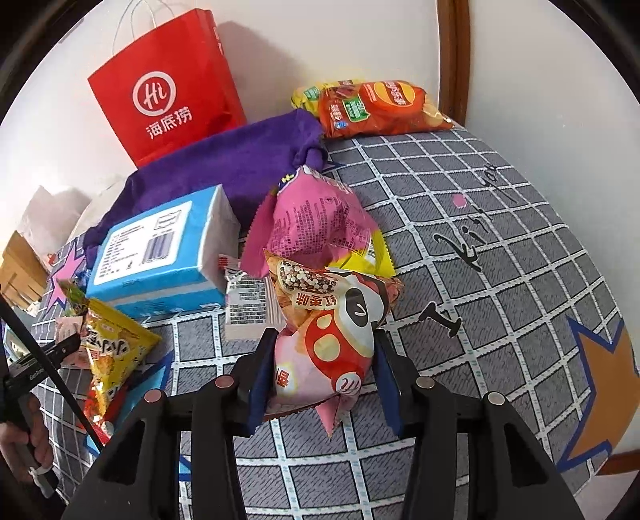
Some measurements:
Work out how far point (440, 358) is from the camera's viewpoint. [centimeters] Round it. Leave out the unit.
14
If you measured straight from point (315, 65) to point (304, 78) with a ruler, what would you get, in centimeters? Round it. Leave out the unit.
4
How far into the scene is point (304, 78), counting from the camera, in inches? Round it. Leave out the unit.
15
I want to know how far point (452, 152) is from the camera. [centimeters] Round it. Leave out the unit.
27
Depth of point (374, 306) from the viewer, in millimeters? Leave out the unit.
103
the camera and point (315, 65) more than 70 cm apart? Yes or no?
no
